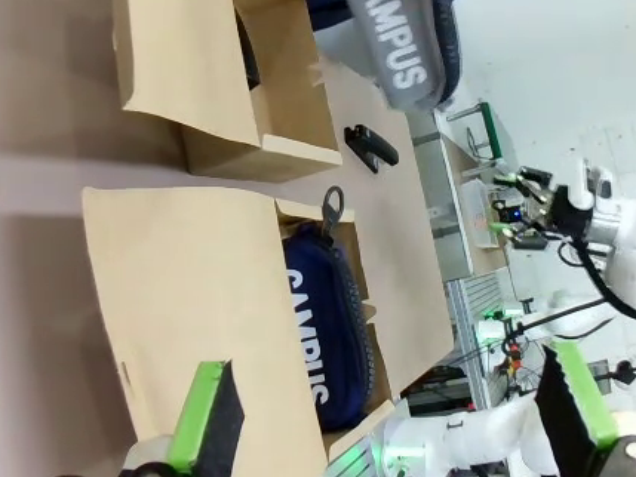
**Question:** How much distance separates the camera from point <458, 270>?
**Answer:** Roughly 90.0 inches.

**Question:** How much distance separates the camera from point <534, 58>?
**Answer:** Roughly 130.7 inches.

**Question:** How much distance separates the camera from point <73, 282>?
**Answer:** Roughly 14.4 inches.

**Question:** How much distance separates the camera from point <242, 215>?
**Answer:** Roughly 16.9 inches.

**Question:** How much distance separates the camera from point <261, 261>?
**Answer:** Roughly 17.3 inches.

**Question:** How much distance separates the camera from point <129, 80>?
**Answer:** Roughly 12.1 inches.

